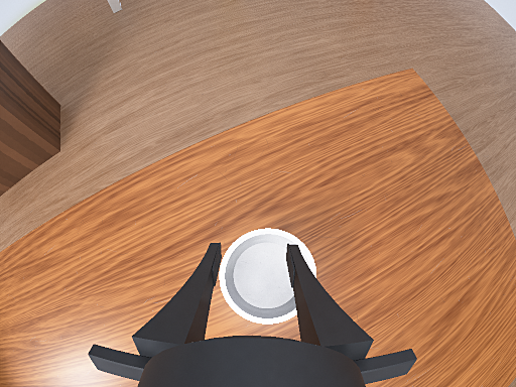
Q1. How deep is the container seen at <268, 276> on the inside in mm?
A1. 55

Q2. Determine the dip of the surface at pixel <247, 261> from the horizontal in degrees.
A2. 0

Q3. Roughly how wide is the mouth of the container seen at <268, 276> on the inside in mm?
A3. 71

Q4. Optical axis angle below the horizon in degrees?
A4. 72

